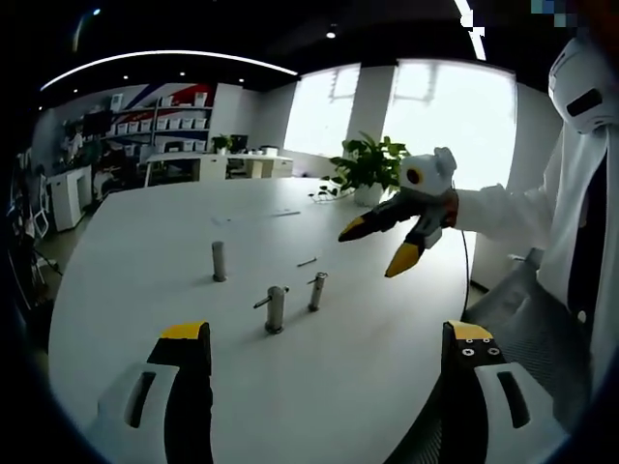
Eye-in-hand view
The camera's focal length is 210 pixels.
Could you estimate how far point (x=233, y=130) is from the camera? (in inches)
175.2 in
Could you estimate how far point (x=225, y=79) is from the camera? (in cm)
366.2 cm
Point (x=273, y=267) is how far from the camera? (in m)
0.378 m
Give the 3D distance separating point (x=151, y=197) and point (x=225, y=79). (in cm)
526.5 cm
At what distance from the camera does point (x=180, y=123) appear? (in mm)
3316 mm
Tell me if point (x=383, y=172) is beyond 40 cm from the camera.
Yes
